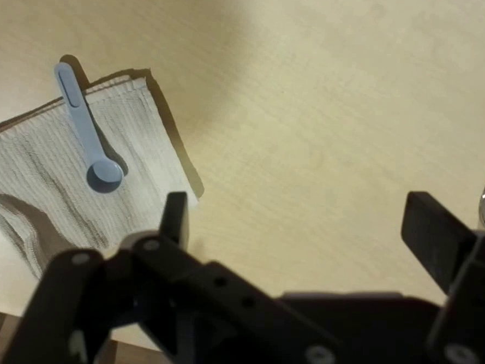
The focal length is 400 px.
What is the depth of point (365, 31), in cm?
47.1
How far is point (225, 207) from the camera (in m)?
0.529
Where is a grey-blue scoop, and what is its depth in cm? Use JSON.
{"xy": [105, 173], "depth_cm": 45.7}
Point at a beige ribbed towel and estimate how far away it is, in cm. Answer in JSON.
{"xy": [21, 166], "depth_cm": 43.4}
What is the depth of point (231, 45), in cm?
44.6
